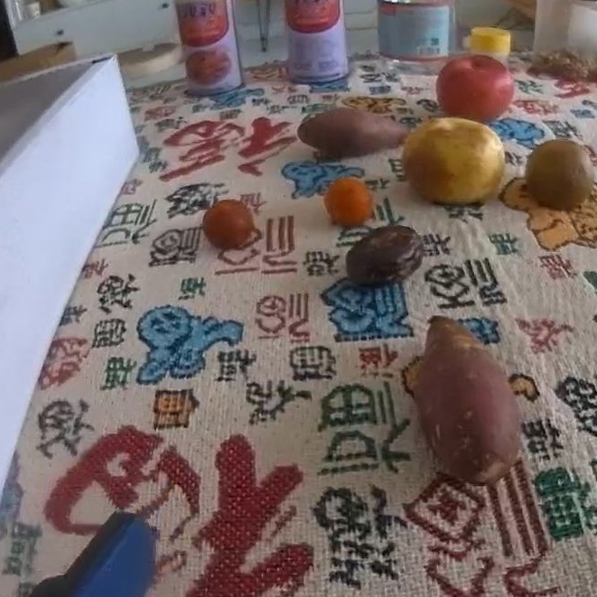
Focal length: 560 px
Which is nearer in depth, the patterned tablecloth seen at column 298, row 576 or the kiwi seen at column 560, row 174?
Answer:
patterned tablecloth
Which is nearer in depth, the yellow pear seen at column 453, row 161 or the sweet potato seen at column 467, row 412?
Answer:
sweet potato
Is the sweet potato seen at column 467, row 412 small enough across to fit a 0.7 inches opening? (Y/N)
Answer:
N
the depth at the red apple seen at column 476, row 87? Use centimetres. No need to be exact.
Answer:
41
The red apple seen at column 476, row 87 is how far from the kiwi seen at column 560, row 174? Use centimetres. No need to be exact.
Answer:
14
